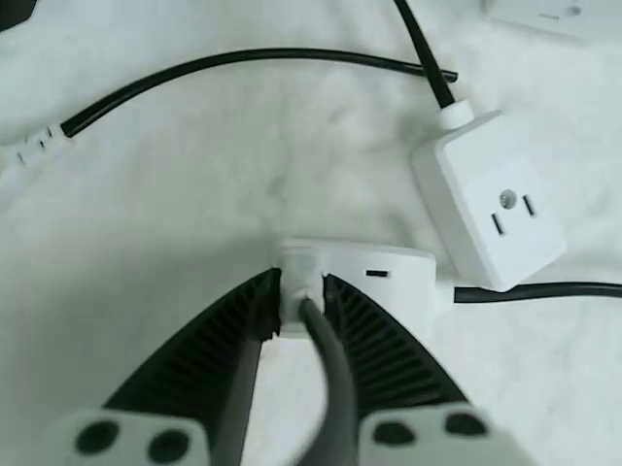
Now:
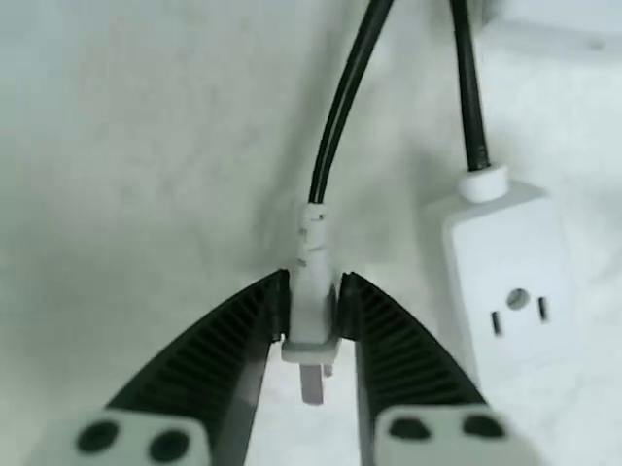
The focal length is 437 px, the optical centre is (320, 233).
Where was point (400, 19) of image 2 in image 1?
out of view
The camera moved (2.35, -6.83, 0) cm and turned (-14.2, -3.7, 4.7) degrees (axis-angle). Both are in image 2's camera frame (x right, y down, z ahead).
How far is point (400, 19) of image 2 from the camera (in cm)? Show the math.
Same point in image 1: out of view, so can't triangulate
Estimated depth ≈ 11.0 cm
